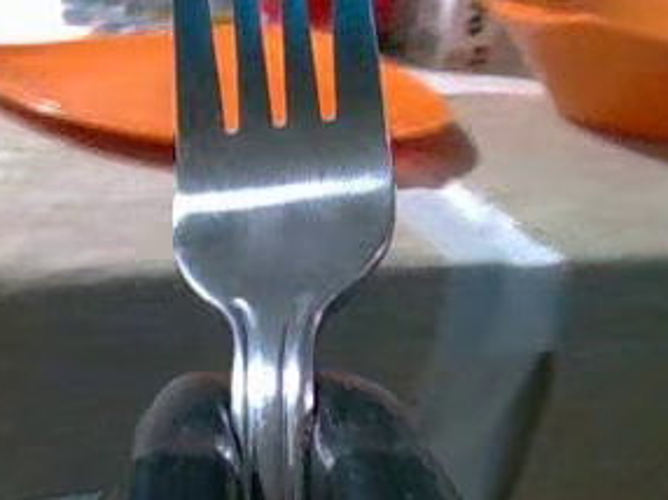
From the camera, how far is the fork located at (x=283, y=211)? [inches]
4.5 in.
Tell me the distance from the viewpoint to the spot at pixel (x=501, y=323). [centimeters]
30.6 cm.
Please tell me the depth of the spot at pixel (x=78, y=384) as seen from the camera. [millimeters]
262 mm.
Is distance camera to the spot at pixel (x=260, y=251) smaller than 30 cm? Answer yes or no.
Yes.
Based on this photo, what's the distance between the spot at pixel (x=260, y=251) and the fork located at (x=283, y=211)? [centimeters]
0.7 cm.
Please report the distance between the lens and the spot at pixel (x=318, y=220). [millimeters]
114 mm.
